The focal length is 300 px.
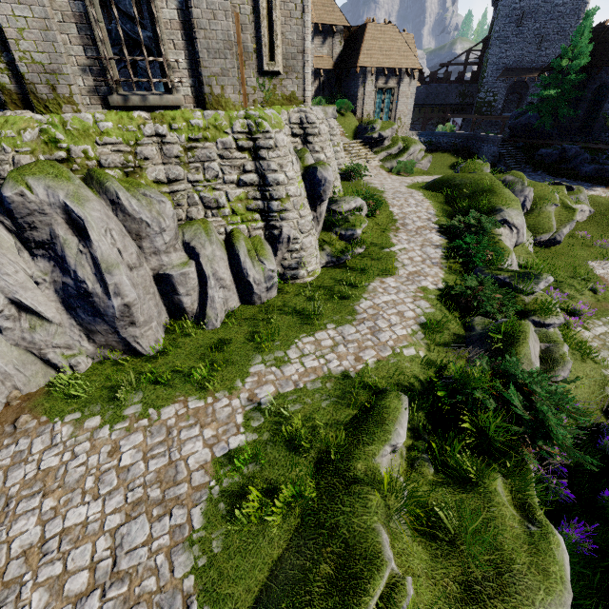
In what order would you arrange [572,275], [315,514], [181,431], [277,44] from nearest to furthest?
[315,514] → [181,431] → [277,44] → [572,275]

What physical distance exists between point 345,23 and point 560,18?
33.7 meters

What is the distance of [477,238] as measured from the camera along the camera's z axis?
12.7m

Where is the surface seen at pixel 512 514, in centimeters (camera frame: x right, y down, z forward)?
(321, 324, 470)

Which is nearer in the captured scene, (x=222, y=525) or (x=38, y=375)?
(x=222, y=525)

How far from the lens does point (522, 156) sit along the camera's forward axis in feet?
94.6

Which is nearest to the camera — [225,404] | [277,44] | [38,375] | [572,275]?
[225,404]

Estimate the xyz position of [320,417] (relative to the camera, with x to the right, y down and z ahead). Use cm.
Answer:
(32, 233, 628)

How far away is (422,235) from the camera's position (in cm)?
1359

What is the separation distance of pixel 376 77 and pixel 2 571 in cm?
3519

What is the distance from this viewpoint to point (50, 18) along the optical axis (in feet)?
21.1

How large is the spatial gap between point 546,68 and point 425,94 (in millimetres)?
20624

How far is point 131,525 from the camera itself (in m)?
4.88

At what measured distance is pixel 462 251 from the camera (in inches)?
498

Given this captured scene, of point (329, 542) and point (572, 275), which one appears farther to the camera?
point (572, 275)

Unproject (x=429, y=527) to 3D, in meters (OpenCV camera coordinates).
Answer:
(1.92, 3.42, 4.66)

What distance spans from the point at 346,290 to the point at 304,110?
7500 millimetres

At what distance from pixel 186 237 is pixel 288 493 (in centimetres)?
685

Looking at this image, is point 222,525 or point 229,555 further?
point 222,525

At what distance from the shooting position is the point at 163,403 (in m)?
6.62

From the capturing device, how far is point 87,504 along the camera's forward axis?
5.20 m

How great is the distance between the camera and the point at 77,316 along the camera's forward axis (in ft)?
23.3

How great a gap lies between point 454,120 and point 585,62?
65.7 ft
